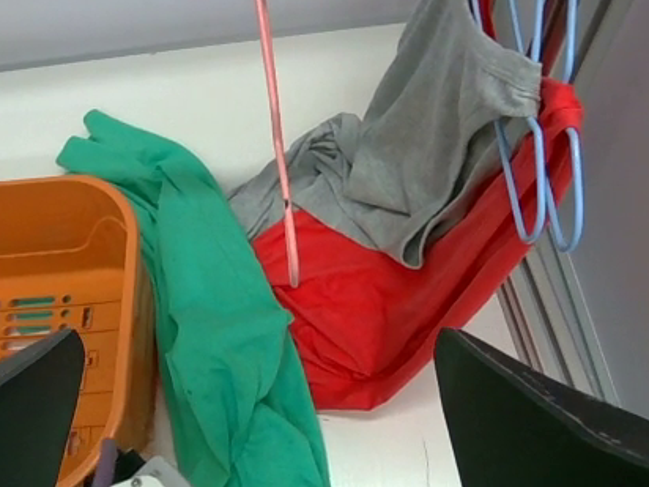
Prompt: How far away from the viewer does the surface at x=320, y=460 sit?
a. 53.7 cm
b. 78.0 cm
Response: a

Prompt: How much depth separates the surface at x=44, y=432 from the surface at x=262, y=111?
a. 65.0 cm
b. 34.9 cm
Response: a

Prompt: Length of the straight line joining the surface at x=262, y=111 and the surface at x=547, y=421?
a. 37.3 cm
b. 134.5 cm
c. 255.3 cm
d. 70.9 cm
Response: d

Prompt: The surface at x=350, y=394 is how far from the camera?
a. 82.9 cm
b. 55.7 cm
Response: b

